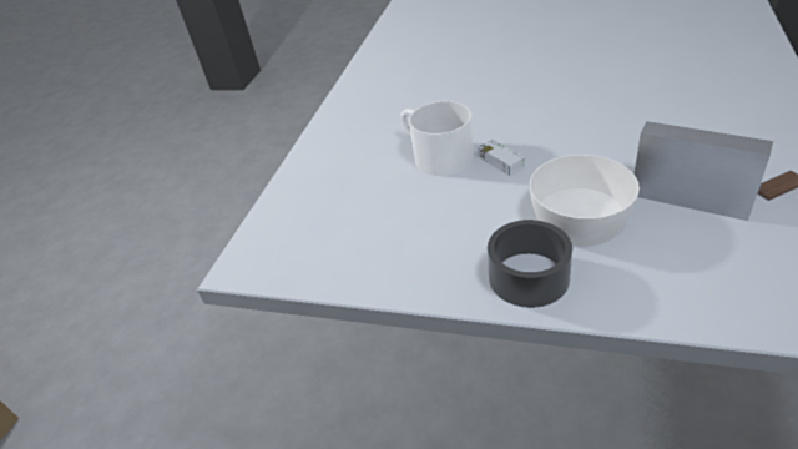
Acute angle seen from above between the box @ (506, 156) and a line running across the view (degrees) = 55
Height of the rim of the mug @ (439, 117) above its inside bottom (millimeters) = 65
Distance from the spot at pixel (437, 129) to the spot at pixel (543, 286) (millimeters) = 356
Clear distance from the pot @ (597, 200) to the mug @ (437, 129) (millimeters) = 124
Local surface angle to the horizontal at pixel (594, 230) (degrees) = 79
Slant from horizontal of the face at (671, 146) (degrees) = 90
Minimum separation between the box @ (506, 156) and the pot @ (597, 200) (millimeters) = 68
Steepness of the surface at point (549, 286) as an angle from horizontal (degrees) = 90
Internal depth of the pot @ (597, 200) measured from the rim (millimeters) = 46
